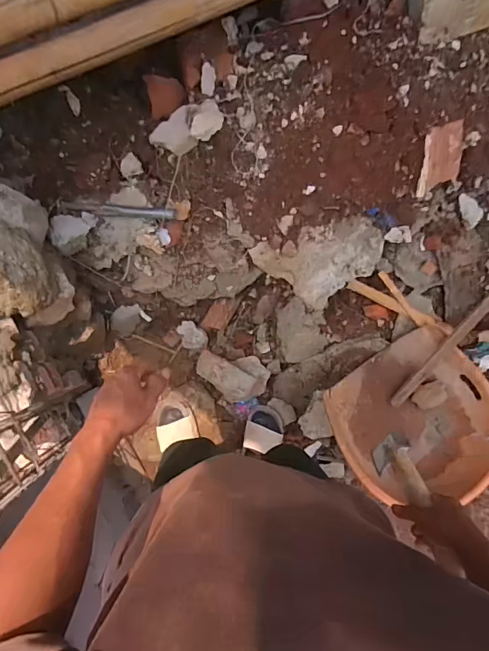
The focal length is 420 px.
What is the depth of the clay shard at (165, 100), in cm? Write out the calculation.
Edges: (158, 74), (158, 121)
Physical size: about 10.5 cm
Size in the image = 121 - 74 = 47 px
Depth = focal length * physical size / size in the image = 420 * 10.5 / 47 = 93.8 cm
